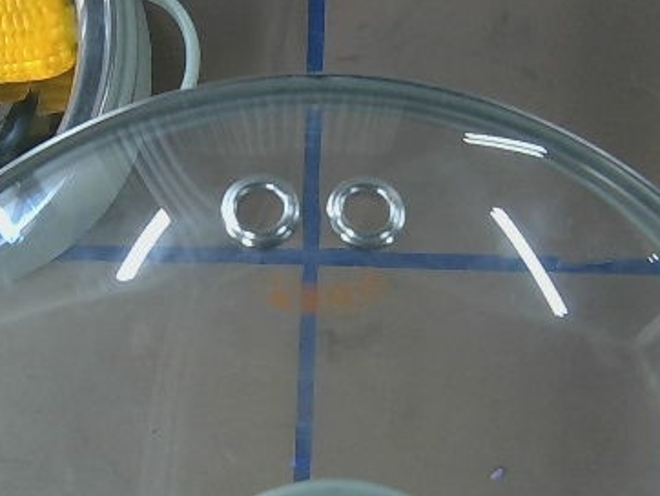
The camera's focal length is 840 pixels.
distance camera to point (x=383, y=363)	49.4 centimeters
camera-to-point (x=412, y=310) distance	49.2 centimeters
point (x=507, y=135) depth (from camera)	20.1 centimeters
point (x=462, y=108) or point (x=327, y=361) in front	Point (x=462, y=108)
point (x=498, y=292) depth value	49.4 centimeters
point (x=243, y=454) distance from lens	43.7 centimeters
